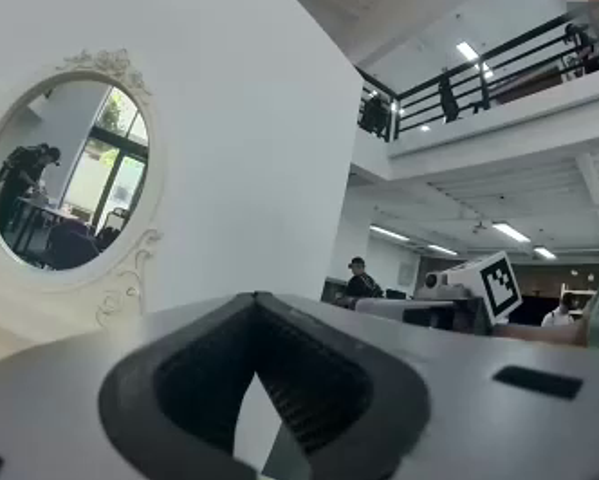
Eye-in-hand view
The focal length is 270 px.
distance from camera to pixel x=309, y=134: 936 millimetres
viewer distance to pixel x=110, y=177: 627 millimetres
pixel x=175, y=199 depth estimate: 703 millimetres
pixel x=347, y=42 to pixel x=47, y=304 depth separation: 3541 millimetres
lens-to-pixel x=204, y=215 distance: 756 millimetres
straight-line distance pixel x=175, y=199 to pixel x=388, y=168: 3095 millimetres
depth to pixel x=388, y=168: 3321 millimetres
